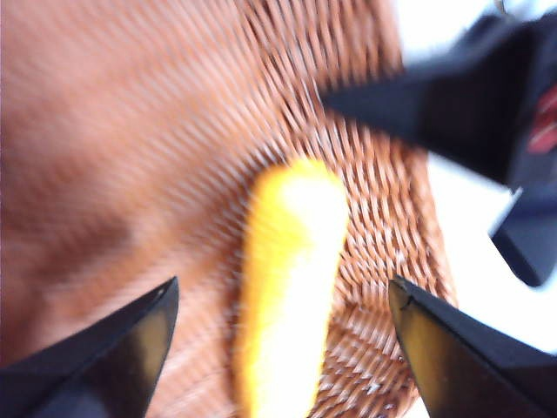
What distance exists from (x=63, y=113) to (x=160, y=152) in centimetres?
3.8

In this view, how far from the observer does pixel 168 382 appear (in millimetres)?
202

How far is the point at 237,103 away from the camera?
0.182 m

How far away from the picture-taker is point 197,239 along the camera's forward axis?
190 mm

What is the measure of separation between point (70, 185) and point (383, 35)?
145 mm

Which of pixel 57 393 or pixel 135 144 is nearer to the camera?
pixel 57 393

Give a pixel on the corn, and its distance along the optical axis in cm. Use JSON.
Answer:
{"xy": [287, 288], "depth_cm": 18.5}

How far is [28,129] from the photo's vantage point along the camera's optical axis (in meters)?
0.141

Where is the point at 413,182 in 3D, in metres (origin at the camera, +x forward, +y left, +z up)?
(0.212, -0.069, 0.015)

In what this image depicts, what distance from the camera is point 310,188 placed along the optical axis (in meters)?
0.174

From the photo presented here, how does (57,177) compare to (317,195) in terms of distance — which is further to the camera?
(317,195)

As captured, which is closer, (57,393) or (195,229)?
(57,393)

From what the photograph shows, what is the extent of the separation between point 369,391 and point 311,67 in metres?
0.190

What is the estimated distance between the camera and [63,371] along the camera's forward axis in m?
0.080

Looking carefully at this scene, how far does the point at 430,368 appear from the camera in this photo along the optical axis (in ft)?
0.380

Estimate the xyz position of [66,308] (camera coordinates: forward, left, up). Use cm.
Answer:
(16.2, 8.9, -4.0)

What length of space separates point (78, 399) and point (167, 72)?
125 millimetres

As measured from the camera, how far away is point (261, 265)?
0.605 ft
